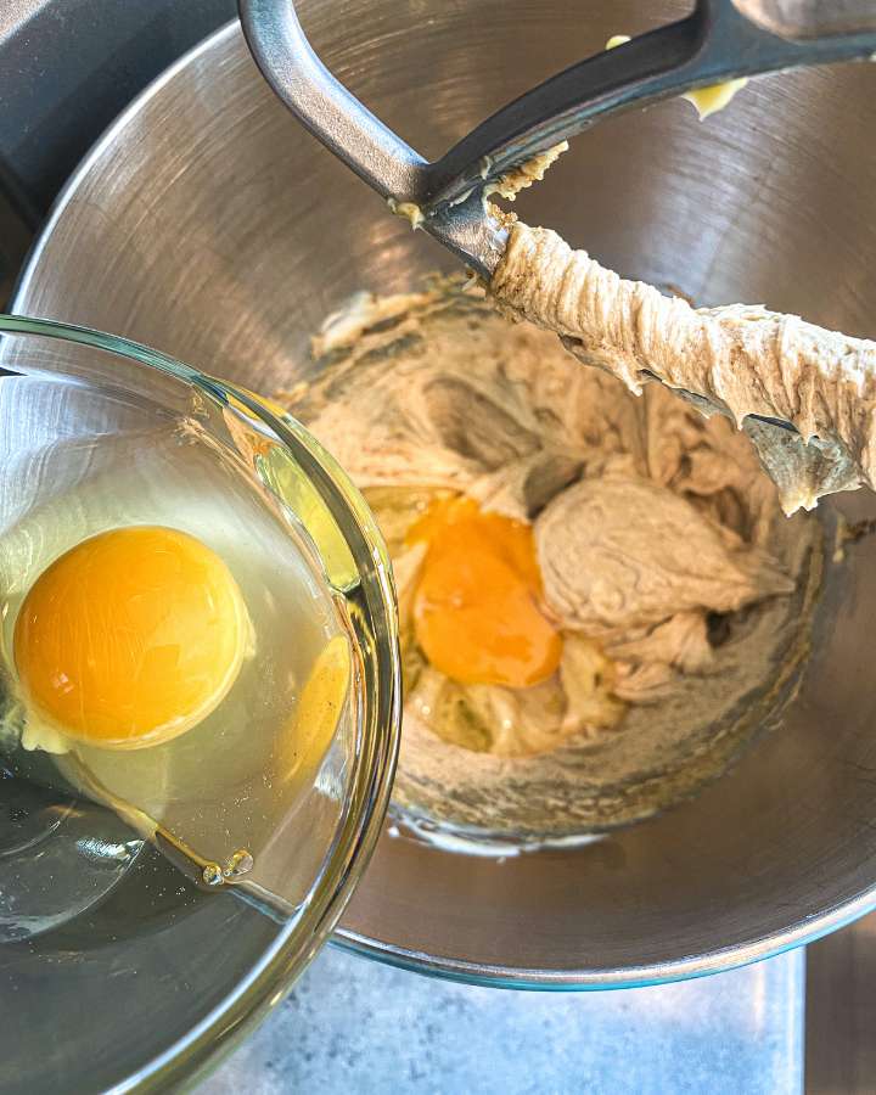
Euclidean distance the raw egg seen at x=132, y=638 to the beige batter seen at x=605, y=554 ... 11.7 cm
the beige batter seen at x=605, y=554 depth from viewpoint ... 30.6 cm
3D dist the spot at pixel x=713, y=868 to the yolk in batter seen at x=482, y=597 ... 8.9 cm
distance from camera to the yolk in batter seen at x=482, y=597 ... 31.9 cm
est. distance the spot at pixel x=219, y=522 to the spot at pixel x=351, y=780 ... 5.0 cm
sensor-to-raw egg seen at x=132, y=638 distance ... 22.9 cm
